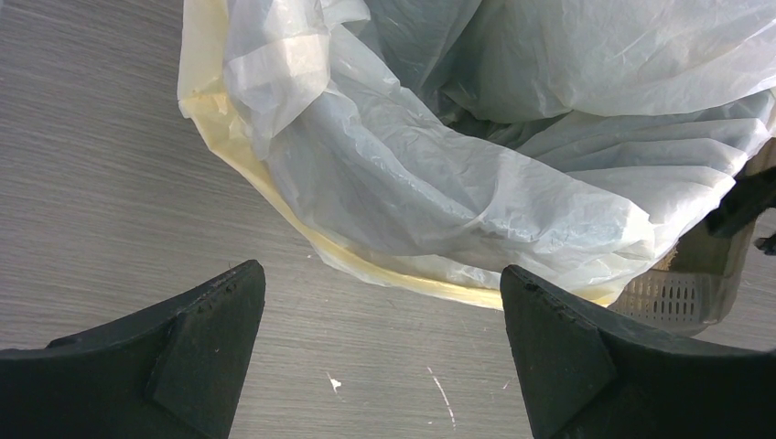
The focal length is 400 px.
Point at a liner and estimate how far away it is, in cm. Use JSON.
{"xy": [476, 155], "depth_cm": 15.0}
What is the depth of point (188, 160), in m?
0.340
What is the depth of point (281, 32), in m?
0.103
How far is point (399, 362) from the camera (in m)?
0.401
